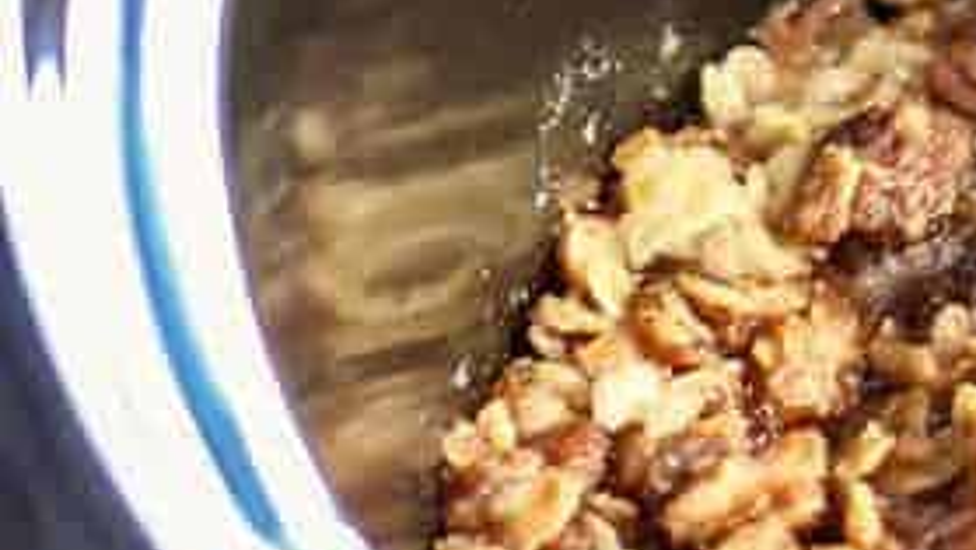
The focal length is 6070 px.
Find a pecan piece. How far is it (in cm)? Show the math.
Pixel: (883, 176)
Endpoints: (792, 225), (970, 131)
Span in pixels = √((970 - 792)² + (225 - 131)²) = 201 px
Actual span ≈ 2.4 cm
Distance from the camera = focal length × actual span / span in pixels = 6070 × 2.4 / 201 = 72.5 cm
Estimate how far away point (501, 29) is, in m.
0.710
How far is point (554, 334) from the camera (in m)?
0.706
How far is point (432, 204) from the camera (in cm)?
69.4
